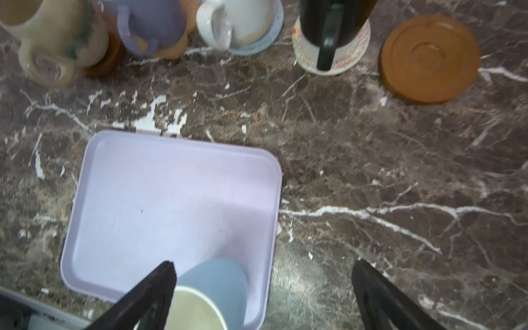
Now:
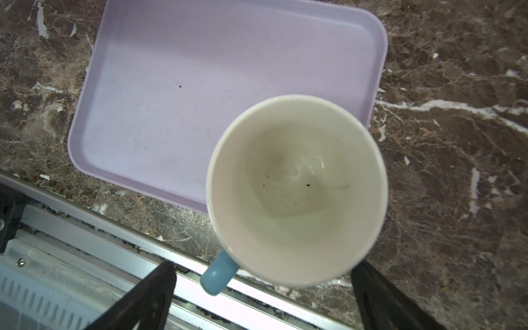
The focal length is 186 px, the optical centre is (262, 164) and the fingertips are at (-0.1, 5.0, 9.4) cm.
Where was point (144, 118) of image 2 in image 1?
[117, 237]
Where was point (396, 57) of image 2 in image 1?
[294, 175]
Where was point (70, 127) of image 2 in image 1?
[63, 249]
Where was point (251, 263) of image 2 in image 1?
out of view
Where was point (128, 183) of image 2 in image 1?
[107, 293]
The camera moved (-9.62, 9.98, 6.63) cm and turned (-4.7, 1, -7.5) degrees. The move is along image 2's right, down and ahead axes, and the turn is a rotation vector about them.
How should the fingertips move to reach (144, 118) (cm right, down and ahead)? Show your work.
Match in image 1: (117, 237)
Lens distortion: small, but non-square pixels can throw off triangulation
Depth by eye ≈ 21.2 cm
Right of the camera ≈ -13.4 cm
Down from the camera ≈ -4.9 cm
From the fingertips = (right, down, depth) - fingertips = (-13.4, -4.9, 21.2) - (-0.1, 5.0, 9.4) = (-13.3, -9.9, 11.8) cm
Would the fingertips close on that exact spot? no
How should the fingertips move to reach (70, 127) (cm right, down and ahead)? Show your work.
Match in image 1: (63, 249)
Lens distortion: small, but non-square pixels can throw off triangulation
Depth by eye ≈ 21.0 cm
Right of the camera ≈ -21.7 cm
Down from the camera ≈ -3.9 cm
From the fingertips = (right, down, depth) - fingertips = (-21.7, -3.9, 21.0) - (-0.1, 5.0, 9.4) = (-21.6, -8.9, 11.6) cm
Would the fingertips close on that exact spot? no
